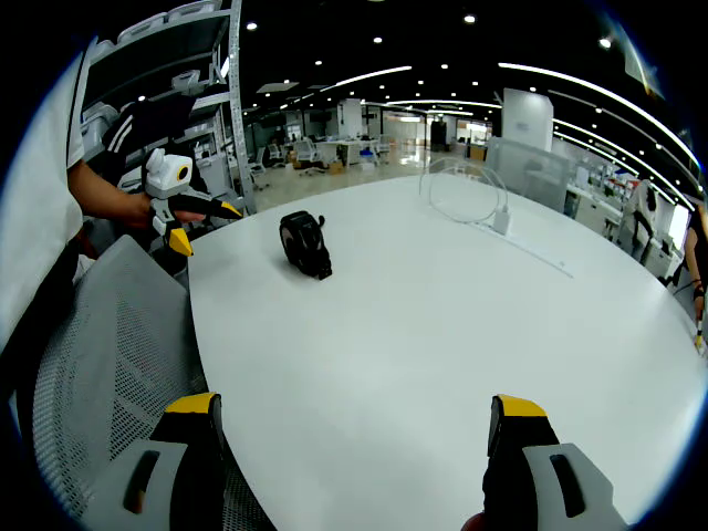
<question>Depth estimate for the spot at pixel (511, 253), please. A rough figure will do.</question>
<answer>Approx. 14 inches</answer>
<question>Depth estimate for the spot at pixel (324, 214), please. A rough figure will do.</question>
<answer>Approx. 21 inches</answer>
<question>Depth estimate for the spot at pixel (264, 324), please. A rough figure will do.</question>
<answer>Approx. 10 inches</answer>
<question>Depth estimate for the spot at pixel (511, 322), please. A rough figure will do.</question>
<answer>Approx. 10 inches</answer>
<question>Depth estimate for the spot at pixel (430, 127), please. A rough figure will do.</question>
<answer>Approx. 187 inches</answer>
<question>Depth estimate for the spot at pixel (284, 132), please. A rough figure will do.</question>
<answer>Approx. 186 inches</answer>
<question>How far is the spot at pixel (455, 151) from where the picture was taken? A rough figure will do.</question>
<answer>Approx. 192 inches</answer>
